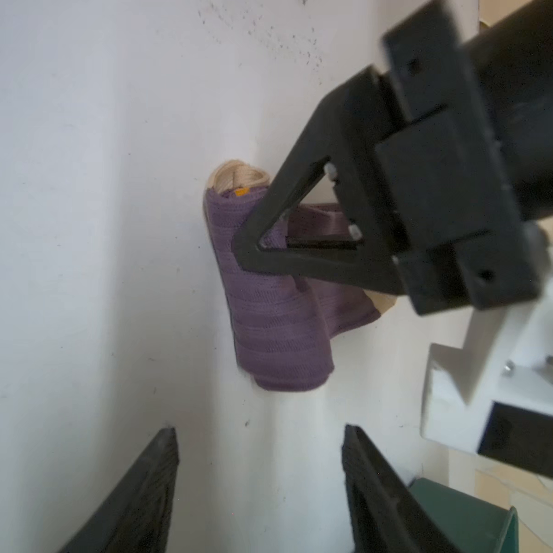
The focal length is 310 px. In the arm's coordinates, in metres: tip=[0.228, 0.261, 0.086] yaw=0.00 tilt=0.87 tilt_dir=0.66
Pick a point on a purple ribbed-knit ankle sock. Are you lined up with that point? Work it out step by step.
Purple ribbed-knit ankle sock: at (267, 316)
Spot straight below the gripper: (155, 387)
Error right in the picture ~ 0.043 m
Error up in the picture ~ 0.030 m
Picture right, in the arm's axes = (cos(yaw), sin(yaw)) = (cos(0.00), sin(0.00)) = (1.000, 0.000)
Picture up, in the arm's axes = (-sin(yaw), cos(yaw)) = (0.000, 1.000)
Move = error right * picture right + error up * picture up = 0.043 * (1.000, 0.000) + 0.030 * (0.000, 1.000) = (0.043, 0.030) m
Target = tip + move = (0.228, 0.261) + (0.043, 0.030) = (0.271, 0.291) m
Length of the move = sqrt(0.043**2 + 0.030**2) = 0.052 m
Lined up (within 0.02 m)? 0.052 >= 0.02, so no
